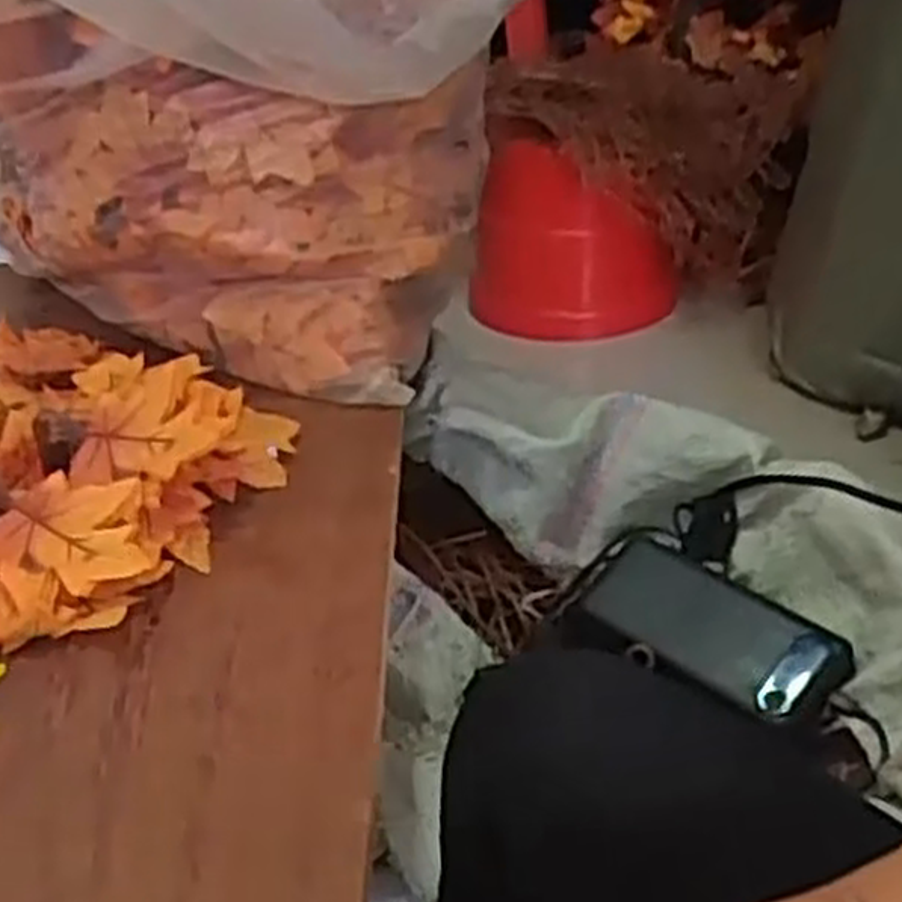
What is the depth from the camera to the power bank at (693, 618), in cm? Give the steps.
Opposite edges: (593, 571), (829, 700)
True size parallel to the image plane ≈ 16.5 cm
Size in pixels = √((829 − 593)² + (700 − 571)²) = 269 px
Focal length ≈ 1210 px
Distance from the camera = focal length × true size / size in pixels = 1210 × 16.5 / 269 = 74.2 cm
